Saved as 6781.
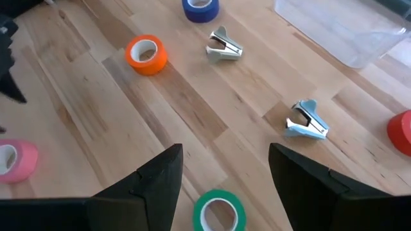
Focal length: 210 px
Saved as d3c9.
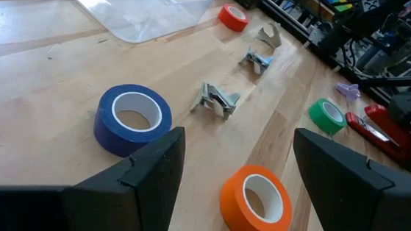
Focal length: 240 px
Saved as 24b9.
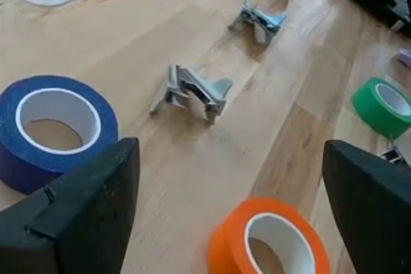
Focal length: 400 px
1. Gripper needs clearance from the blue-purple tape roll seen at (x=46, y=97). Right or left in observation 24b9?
right
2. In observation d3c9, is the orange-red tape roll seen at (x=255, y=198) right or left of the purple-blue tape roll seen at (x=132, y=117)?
right
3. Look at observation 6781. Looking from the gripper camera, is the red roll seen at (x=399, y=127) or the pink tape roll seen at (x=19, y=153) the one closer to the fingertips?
red roll
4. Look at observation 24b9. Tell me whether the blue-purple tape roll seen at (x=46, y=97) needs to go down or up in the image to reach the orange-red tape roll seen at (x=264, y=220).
down
